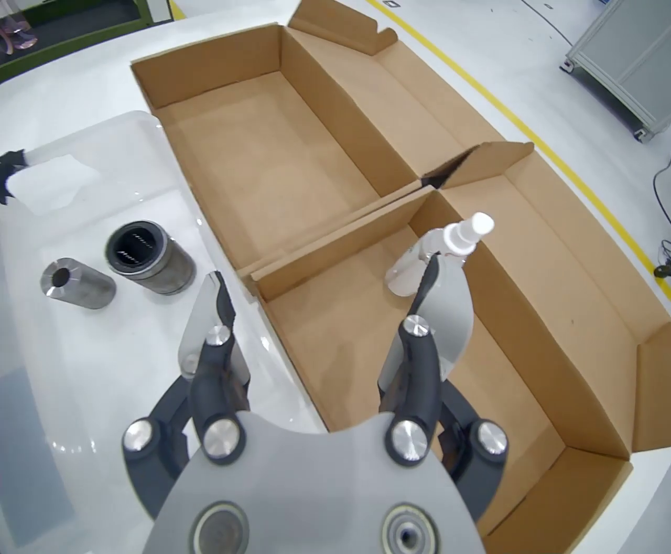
Tell me the distance between the surface at 466,4 and the surface at 519,254.
=> 322.6 cm
How far from the white spray bottle at 452,237 is the surface at 544,434?
=> 26.1 cm
In this image, which is closer: the white spray bottle at 452,237 or the slimmer slotted cylinder at 78,285?
=> the white spray bottle
how far is it the wider ringed sleeve at 150,257 to the slimmer slotted cylinder at 78,285
=> 7.7 cm
what is distance of the wider ringed sleeve at 150,257 to the camera
=> 20.7 cm
Work out how far the surface at 371,43 is from the camera's viewpoint.
=> 43.1 cm
Which one is closer up, the surface at 508,109 or the surface at 466,4?
=> the surface at 508,109
